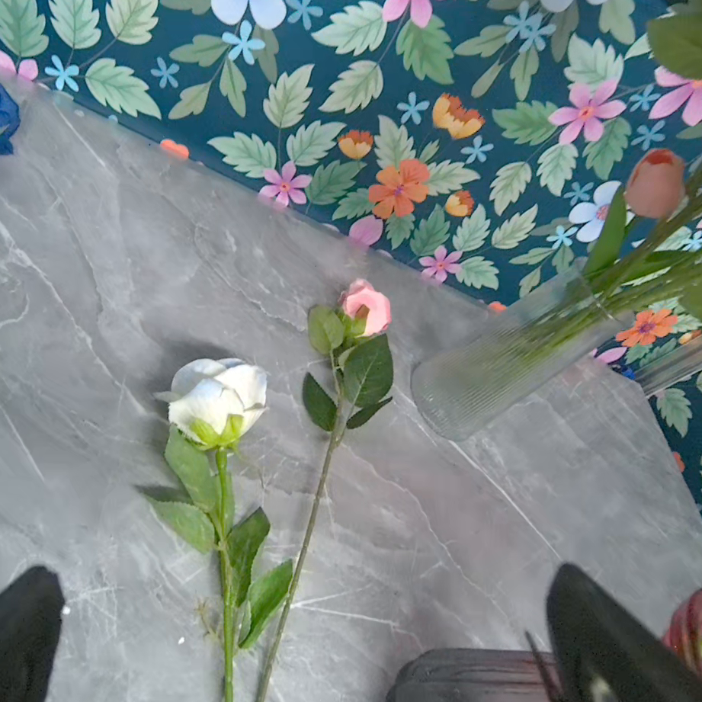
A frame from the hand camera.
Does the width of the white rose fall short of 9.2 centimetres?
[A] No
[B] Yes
[B] Yes
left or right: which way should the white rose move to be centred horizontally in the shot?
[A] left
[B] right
[B] right
